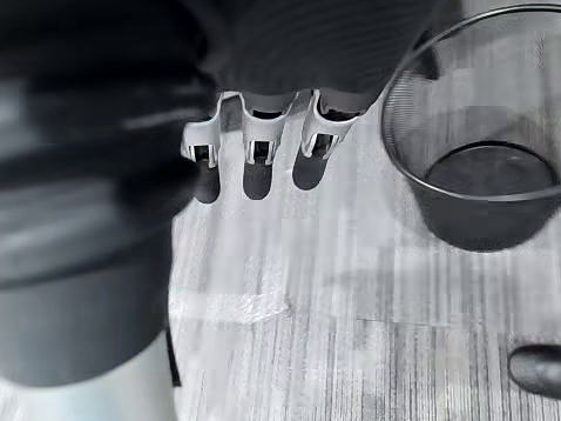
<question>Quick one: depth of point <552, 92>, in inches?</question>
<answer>It's 22.9in away.</answer>
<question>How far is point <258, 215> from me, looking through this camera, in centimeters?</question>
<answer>It's roughly 71.8cm from the lens.</answer>
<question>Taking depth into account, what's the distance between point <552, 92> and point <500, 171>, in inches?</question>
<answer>Estimated: 5.5in.</answer>
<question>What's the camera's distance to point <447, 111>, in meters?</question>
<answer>That's 0.634m.</answer>
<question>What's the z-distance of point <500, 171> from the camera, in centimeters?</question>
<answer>Close to 57.7cm.</answer>
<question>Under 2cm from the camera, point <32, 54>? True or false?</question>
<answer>False</answer>
